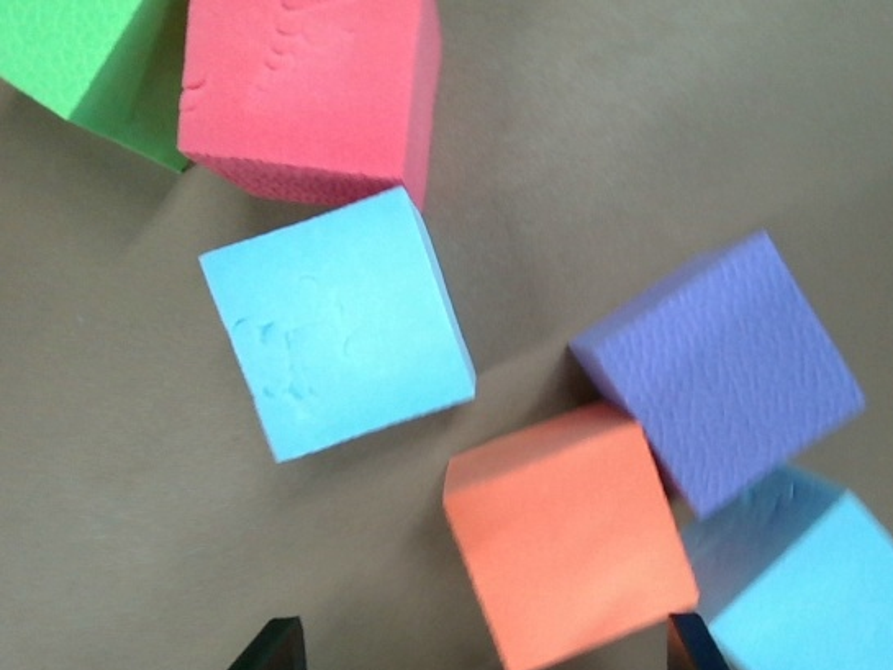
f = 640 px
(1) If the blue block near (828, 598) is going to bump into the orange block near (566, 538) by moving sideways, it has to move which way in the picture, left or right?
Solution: left
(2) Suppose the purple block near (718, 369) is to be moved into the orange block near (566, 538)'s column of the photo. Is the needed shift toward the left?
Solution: yes
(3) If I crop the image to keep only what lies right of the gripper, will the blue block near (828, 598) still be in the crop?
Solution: yes
